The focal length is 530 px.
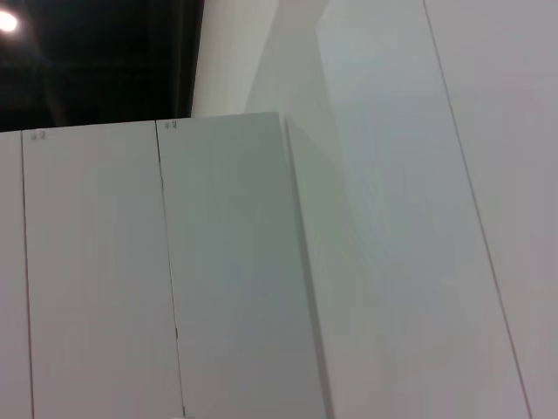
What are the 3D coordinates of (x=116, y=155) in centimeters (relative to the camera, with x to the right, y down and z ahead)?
(-47.3, -15.6, 148.8)

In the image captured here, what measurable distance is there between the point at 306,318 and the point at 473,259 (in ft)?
2.52

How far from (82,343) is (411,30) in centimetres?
109.3

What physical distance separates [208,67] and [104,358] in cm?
169.9

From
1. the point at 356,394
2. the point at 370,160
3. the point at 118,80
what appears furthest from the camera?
the point at 118,80

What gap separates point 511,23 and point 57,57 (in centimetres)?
452.5

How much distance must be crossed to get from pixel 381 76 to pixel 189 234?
763mm

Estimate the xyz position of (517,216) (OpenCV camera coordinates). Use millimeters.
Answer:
(264, 5, 606)

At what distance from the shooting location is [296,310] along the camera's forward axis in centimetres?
140.3

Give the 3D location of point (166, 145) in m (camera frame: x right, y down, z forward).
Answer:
(-0.338, -0.188, 1.504)

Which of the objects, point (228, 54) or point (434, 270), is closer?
point (434, 270)

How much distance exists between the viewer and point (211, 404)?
1.34 metres

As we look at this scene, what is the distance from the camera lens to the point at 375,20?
34.48 inches

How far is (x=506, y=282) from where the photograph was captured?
635 millimetres

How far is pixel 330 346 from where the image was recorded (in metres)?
1.27

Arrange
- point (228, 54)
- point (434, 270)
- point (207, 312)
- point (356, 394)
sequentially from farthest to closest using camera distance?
point (228, 54) → point (207, 312) → point (356, 394) → point (434, 270)

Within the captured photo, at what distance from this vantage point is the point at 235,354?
1.37m

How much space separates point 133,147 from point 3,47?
3528 mm

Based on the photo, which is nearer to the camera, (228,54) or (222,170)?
(222,170)

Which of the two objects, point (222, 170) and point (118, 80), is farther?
point (118, 80)

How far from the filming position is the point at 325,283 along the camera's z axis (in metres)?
1.27

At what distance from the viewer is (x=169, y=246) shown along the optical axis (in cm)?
143.3

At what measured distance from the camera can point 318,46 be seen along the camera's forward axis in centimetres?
113.9
